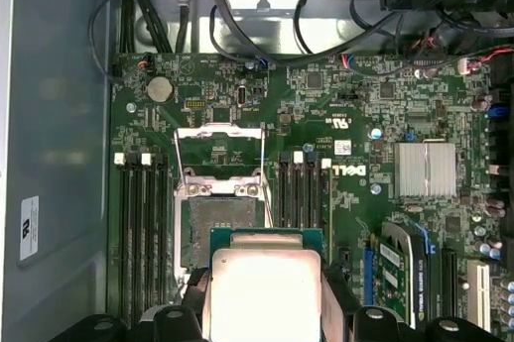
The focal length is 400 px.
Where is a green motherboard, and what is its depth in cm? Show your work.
Position in the image: (356, 153)
Opposite edges: (110, 184), (484, 203)
Size in pixels = √((484 − 110)² + (203 − 184)²) = 374 px
True size ≈ 29.8 cm
Depth = focal length × true size / size in pixels = 400 × 29.8 / 374 = 31.9 cm
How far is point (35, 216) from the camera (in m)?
0.207
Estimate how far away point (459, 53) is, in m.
0.318
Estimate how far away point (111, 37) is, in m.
0.316
